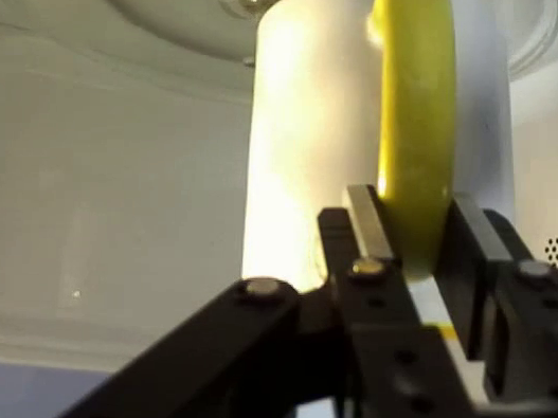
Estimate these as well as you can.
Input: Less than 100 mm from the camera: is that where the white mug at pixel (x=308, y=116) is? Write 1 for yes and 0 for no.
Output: 0
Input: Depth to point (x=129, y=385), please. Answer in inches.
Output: 3.9 in.
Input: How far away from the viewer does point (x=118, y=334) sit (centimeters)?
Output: 45.9 cm.
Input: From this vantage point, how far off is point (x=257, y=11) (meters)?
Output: 0.352 m.
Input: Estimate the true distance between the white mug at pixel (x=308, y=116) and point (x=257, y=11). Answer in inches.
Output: 7.3 in.
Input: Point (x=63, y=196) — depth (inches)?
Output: 17.5 in.
